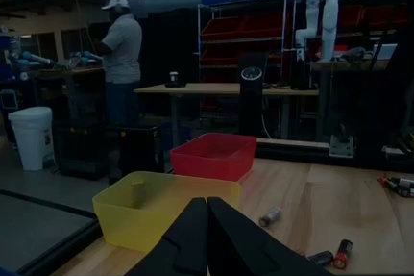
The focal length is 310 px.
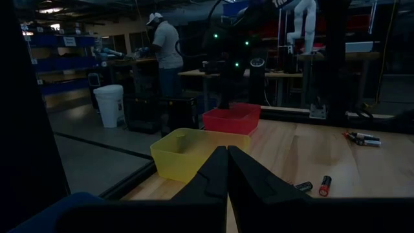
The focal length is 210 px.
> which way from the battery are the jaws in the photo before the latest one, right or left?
Left
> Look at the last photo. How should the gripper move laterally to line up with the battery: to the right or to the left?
Right
